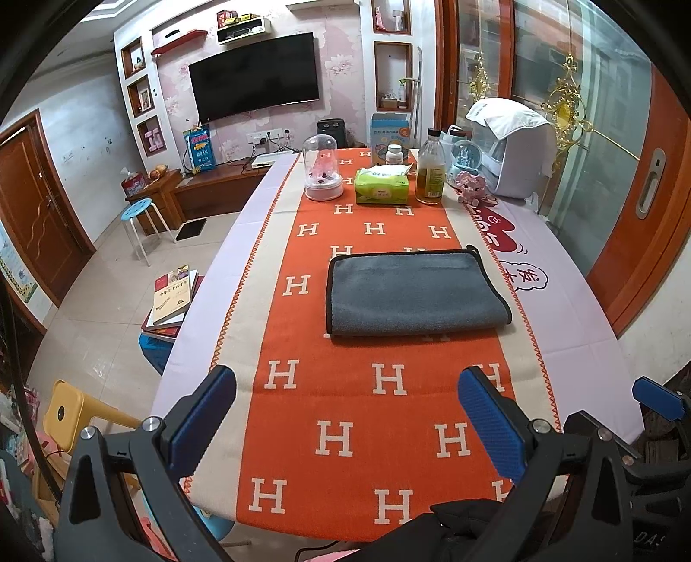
Pixel 258,82 is at a depth of 1600 millimetres.
From where the picture was taken, pixel 502,259 is about 506 millimetres away.
The camera's distance to pixel 514,349 comes out to 362 millimetres.
Pixel 426,182 appears at a camera distance of 612 millimetres.
Pixel 184,226 sits 2166 millimetres from the camera.
The estimated depth of pixel 375,330 from the camera is 383 millimetres.
Pixel 135,269 sits 1803 millimetres from the camera.
